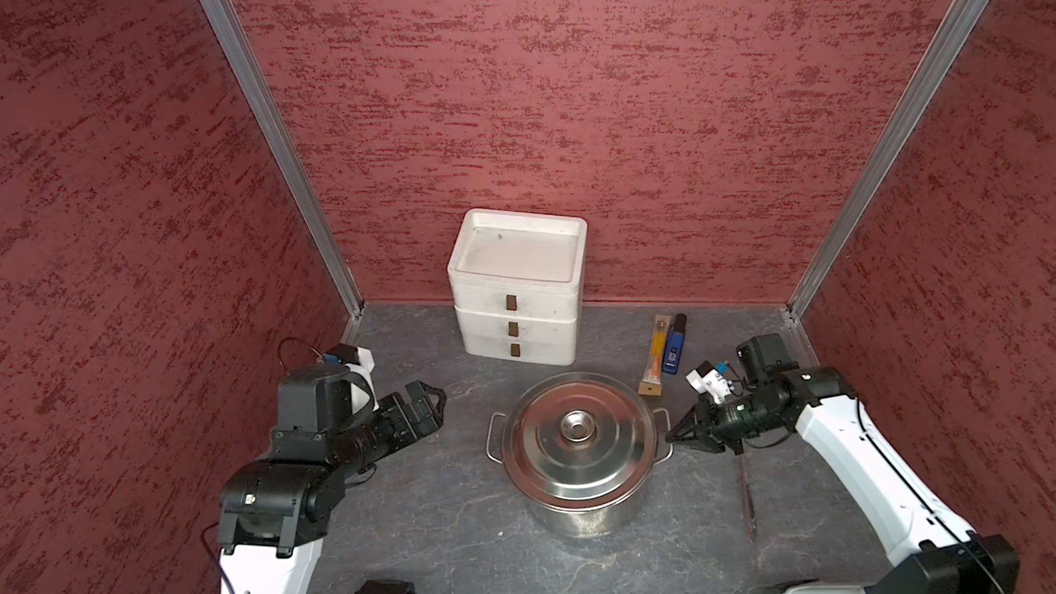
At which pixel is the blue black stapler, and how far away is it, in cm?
(675, 346), 108.6 cm
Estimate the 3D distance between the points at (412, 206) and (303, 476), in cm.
77.3
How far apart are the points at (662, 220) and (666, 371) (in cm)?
35.0
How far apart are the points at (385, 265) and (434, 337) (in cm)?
22.4
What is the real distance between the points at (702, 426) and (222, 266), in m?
0.818
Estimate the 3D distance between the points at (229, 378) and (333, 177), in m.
0.467
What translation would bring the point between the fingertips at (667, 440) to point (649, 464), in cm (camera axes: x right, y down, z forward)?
-3.4, 3.5, -1.9
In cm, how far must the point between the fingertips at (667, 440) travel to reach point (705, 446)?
7.7
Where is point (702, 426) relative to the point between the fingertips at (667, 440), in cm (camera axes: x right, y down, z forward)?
2.9, -3.8, -9.2
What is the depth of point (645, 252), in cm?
113.7
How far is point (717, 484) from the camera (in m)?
0.926
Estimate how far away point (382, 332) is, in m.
1.172
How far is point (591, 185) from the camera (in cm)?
100.0
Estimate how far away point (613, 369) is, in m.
1.109
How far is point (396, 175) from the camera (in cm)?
98.5
